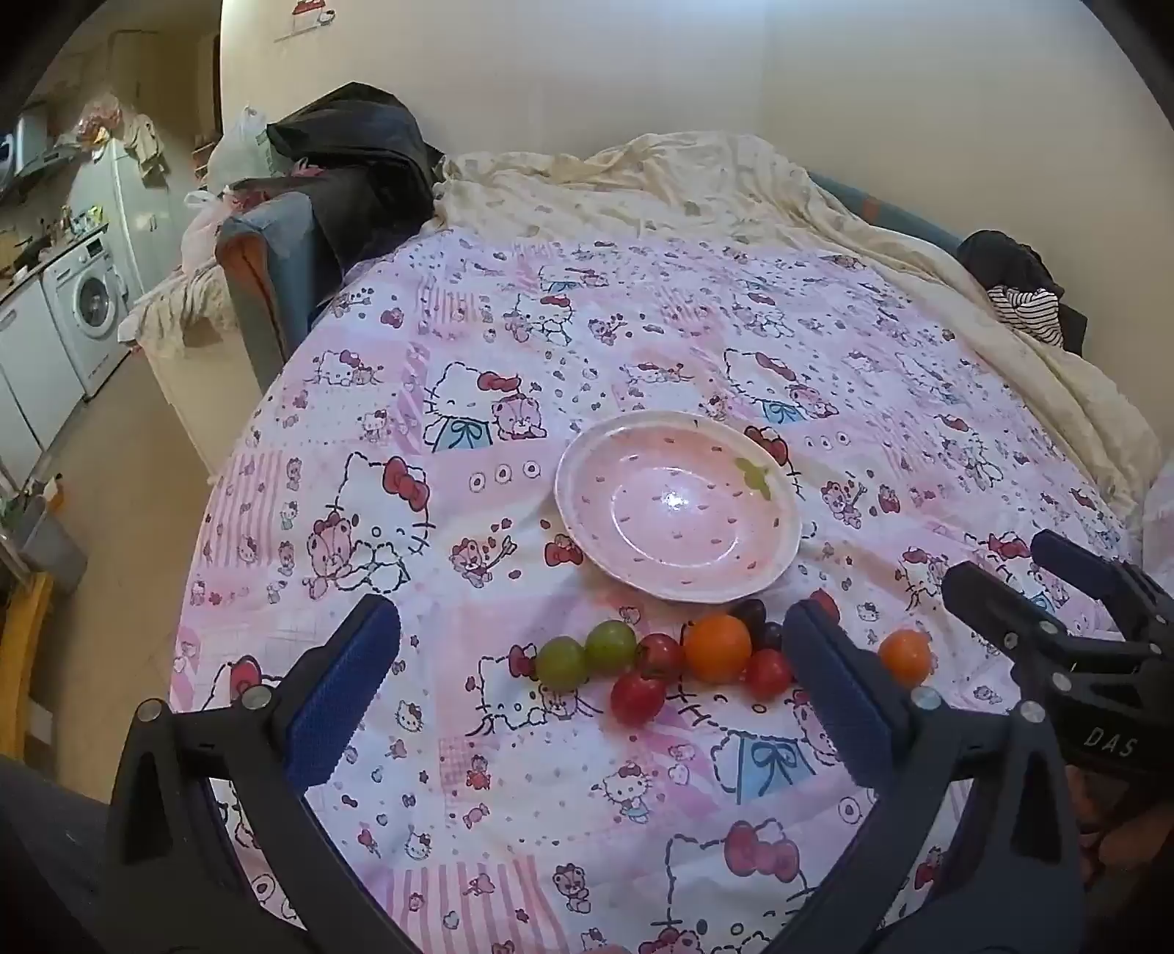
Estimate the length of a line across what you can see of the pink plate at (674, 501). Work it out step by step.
Actual span ≈ 19.7 cm
Edges: (563, 456), (795, 556)
Span in pixels = √((795 - 563)² + (556 - 456)²) = 253 px
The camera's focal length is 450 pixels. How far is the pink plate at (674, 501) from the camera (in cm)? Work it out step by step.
Depth = focal length × actual span / span in pixels = 450 × 19.7 / 253 = 35.0 cm
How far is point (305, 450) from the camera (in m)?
0.319
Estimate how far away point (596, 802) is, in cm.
17.8
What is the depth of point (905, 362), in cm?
56.0
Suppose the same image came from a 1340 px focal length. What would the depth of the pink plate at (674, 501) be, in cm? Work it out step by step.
Depth = focal length × actual span / span in pixels = 1340 × 19.7 / 253 = 104.3 cm
